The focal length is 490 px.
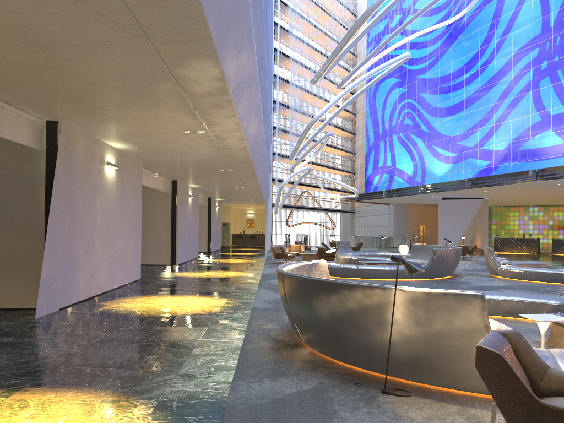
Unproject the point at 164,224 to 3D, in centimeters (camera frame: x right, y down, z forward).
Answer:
(-474, -15, 1967)

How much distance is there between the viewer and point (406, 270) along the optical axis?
14.8 ft

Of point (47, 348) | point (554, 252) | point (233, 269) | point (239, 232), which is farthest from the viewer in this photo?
point (239, 232)

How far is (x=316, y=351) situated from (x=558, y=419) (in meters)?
3.21

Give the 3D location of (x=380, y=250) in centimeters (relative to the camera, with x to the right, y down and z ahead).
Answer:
(758, 170, 3742)

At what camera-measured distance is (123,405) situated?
4.18 meters

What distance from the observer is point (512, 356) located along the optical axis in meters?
3.51

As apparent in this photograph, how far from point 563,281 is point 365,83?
50.3 m

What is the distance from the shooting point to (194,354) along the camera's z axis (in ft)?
19.3

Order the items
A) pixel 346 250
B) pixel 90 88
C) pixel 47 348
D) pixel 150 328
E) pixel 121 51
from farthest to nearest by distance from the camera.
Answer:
pixel 346 250
pixel 150 328
pixel 90 88
pixel 47 348
pixel 121 51

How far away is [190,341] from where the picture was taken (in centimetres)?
657

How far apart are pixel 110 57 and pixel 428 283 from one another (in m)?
11.2

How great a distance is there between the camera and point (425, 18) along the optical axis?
36.8 meters

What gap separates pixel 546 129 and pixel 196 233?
19307 millimetres

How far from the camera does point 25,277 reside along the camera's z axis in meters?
8.85

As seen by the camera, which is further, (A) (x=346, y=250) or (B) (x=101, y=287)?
(A) (x=346, y=250)

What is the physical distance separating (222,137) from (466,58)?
27307 millimetres

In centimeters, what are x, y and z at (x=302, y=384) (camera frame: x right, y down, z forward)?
(20, 153, 476)

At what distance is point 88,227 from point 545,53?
26.0m

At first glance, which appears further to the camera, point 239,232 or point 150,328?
point 239,232

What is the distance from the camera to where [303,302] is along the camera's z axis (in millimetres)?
5591

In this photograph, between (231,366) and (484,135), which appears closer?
(231,366)

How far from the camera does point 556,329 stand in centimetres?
651
